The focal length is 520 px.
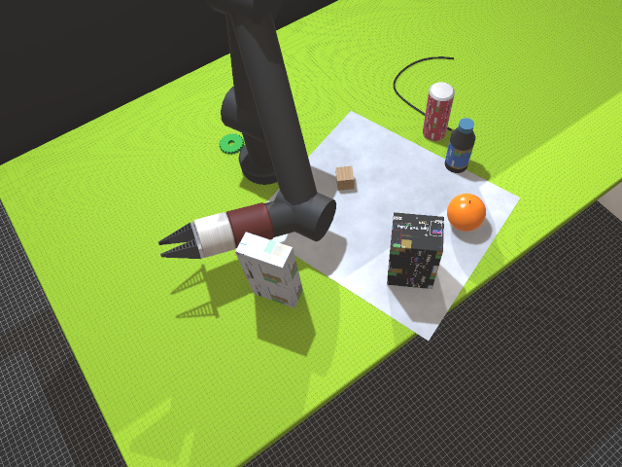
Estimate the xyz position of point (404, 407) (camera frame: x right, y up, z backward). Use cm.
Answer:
(29.1, -53.9, -159.6)

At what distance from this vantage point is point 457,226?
1002 millimetres

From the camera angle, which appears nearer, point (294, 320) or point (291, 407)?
point (291, 407)

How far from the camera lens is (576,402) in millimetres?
1553

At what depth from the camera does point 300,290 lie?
3.234 feet

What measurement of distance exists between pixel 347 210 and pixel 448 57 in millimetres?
512

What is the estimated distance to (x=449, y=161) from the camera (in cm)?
108.9

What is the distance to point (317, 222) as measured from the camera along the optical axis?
938 mm

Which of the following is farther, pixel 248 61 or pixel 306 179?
pixel 306 179

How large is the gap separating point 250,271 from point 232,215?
107 mm

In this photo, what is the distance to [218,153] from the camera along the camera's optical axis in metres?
1.186

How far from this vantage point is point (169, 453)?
0.877 metres

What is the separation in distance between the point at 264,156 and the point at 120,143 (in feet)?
1.210

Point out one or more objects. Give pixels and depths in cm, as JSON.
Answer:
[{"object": "box", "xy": [415, 250], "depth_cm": 85.6}, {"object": "bottle", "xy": [461, 146], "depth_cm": 102.9}, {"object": "can", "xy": [437, 111], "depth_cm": 106.8}]

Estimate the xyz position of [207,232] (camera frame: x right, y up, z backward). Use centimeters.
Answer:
(-17.9, 0.3, -91.7)

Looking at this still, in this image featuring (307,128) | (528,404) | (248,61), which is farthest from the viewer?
(528,404)

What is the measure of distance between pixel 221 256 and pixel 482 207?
1.724 ft

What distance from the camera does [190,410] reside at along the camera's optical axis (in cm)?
90.9
